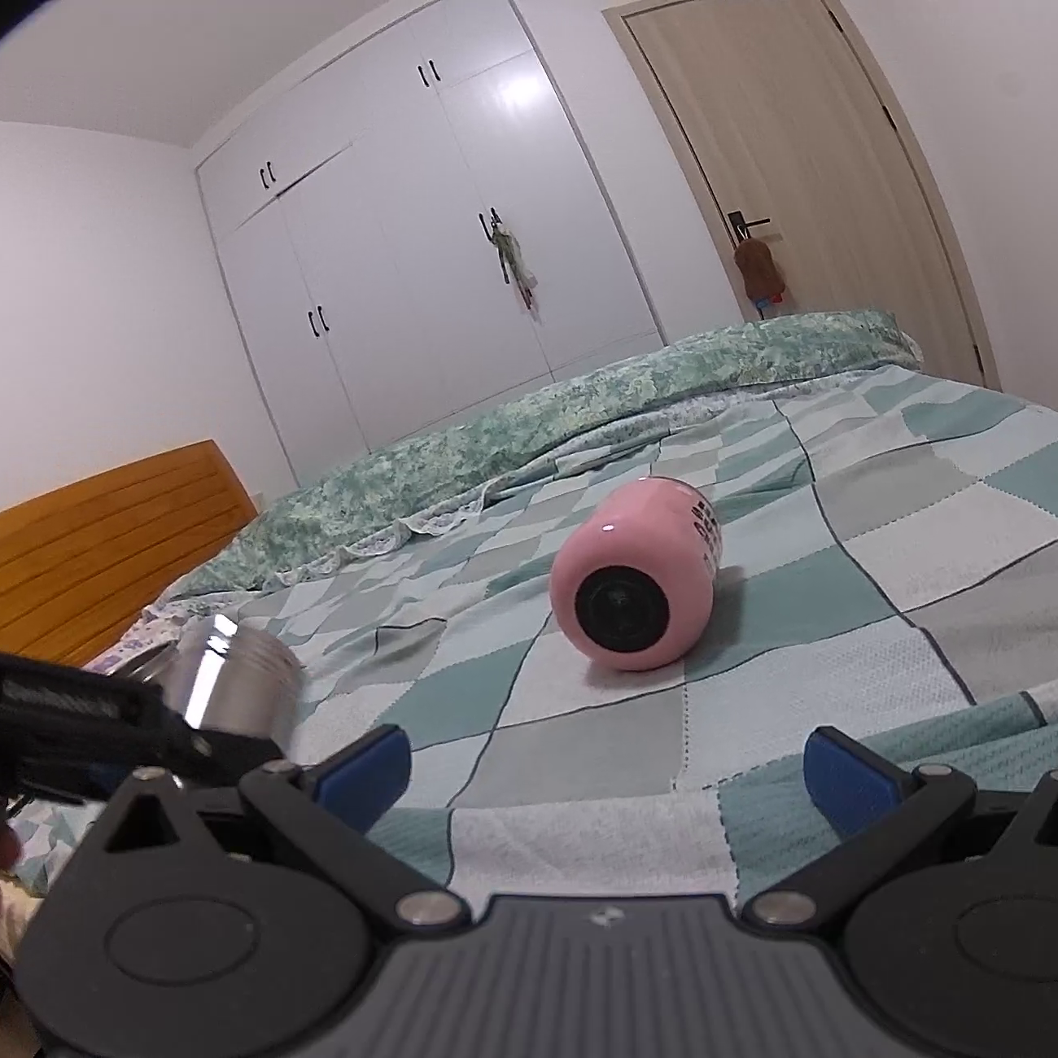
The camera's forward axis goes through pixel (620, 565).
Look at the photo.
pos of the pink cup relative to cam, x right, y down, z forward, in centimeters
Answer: (1.0, -0.6, 28.4)
